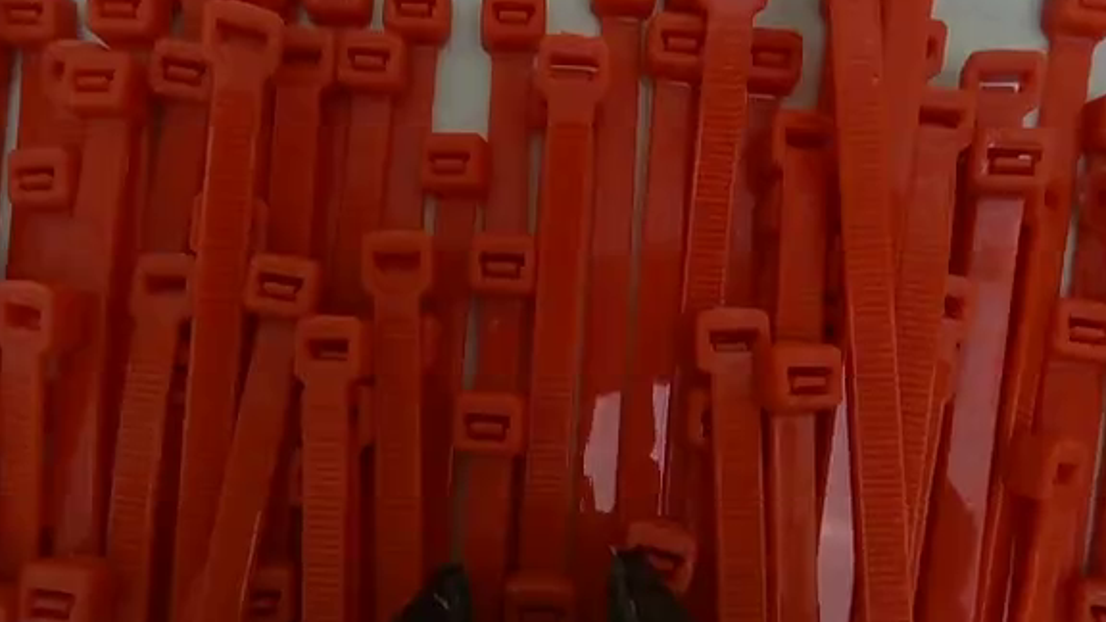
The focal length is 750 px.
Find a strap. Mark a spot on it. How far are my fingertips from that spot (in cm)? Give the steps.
Where the fingertips would meet: pixel (542, 596), depth ≈ 9.5 cm
Strap: pixel (242, 62), depth ≈ 9.7 cm
Forward = object depth − fingertip depth = 9.7 − 9.5 = 0.2 cm
Right of the fingertips ≈ -3.9 cm
Down from the fingertips ≈ -6.8 cm
Total distance = √(forward² + right² + down²) = √(0.2² + (-3.9)² + (-6.8)²) = 7.8 cm
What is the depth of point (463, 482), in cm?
9.9
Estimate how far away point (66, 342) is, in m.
0.091
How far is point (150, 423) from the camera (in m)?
0.094
